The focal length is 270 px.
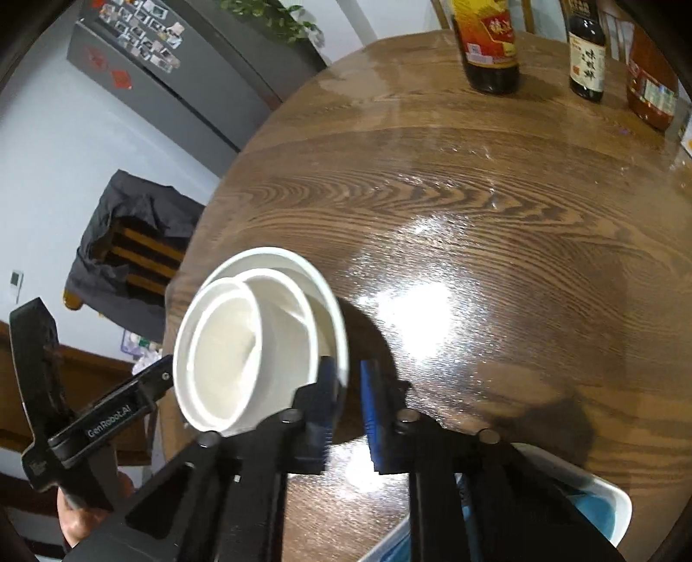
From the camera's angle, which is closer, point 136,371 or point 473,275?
point 473,275

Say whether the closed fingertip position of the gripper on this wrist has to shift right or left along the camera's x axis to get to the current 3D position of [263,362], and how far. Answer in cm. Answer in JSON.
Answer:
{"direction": "left", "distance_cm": 3.4}

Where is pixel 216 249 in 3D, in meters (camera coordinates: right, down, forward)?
(-0.145, -0.053, 0.277)

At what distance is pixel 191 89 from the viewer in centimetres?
73.9

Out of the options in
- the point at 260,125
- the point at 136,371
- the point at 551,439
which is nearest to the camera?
the point at 551,439

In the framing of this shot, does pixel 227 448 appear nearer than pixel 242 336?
Yes

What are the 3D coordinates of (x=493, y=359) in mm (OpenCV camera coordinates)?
(84, 36, 129)

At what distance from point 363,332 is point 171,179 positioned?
1.75m

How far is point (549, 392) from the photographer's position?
4.21 inches

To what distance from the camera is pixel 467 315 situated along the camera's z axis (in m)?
0.14

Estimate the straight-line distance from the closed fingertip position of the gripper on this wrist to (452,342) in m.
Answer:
0.06

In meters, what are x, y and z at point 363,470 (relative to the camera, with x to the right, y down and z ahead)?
(0.012, 0.109, 0.138)

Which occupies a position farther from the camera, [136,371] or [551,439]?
[136,371]

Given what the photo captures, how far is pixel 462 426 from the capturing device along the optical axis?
124mm

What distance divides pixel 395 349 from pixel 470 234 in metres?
0.09

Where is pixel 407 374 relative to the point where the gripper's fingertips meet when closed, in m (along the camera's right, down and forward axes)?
(0.036, 0.010, 0.019)

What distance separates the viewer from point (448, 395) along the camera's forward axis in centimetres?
13.4

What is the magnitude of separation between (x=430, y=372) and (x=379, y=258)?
0.08 metres

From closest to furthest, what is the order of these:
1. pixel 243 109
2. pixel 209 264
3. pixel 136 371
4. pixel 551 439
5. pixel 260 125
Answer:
pixel 551 439 → pixel 209 264 → pixel 243 109 → pixel 260 125 → pixel 136 371

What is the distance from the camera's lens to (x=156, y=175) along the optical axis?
1.22 metres

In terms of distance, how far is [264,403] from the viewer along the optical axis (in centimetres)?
10.4

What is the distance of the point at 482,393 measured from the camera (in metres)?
0.13

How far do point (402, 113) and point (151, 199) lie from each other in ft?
2.50

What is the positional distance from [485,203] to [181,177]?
5.885 ft

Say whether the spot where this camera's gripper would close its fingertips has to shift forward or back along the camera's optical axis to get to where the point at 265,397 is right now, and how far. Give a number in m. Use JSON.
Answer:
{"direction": "back", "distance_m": 0.025}

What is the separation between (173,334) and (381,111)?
350 mm

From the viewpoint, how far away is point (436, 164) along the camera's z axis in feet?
0.61
